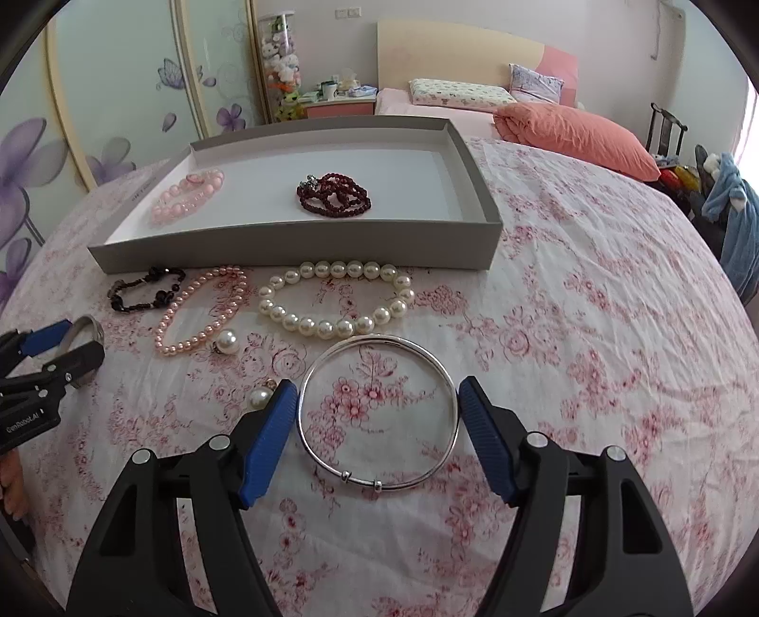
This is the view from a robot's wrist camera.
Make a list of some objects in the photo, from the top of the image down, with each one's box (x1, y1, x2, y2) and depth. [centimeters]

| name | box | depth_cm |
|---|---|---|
| white patterned pillow | [510, 64, 565, 104] | 135.0 |
| white patterned pillow | [410, 79, 517, 112] | 129.5 |
| coral pillow | [495, 103, 660, 181] | 74.7 |
| pink pearl bracelet | [151, 169, 224, 225] | 23.8 |
| dark red bead bracelet | [296, 173, 371, 218] | 20.4 |
| white pearl bracelet | [259, 261, 415, 340] | 14.1 |
| pink pearl bracelet | [154, 266, 248, 356] | 15.0 |
| pearl earring | [213, 329, 240, 355] | 13.0 |
| pearl earring | [248, 379, 277, 411] | 12.0 |

